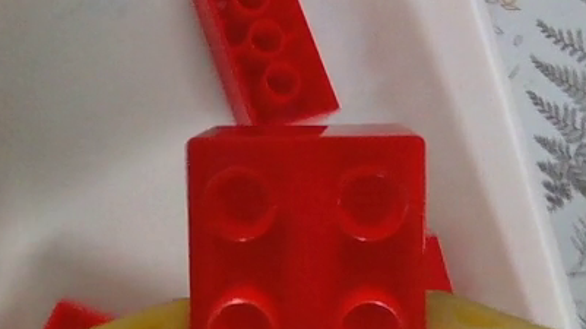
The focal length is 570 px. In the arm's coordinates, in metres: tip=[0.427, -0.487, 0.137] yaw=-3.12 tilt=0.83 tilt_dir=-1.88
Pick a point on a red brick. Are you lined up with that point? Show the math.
Red brick: at (306, 290)
Going straight down, the gripper lands at: (311, 323)
Gap right in the image ≈ -0.008 m
Gap up in the image ≈ 0.005 m
Image right, in the arm's axes = (cos(yaw), sin(yaw)) = (cos(-3.12), sin(-3.12)) = (-1.000, -0.022)
Image up, in the arm's axes = (-sin(yaw), cos(yaw)) = (0.022, -1.000)
Move = gap right × image right + gap up × image up = -0.008 × (-1.000, -0.022) + 0.005 × (0.022, -1.000) = (0.008, -0.005) m
Target = tip + move = (0.427, -0.487) + (0.008, -0.005) = (0.435, -0.492) m
Length of the move = √(0.008² + (-0.005)²) = 0.009 m
Lined up (within 0.02 m)? 0.009 < 0.02, so yes
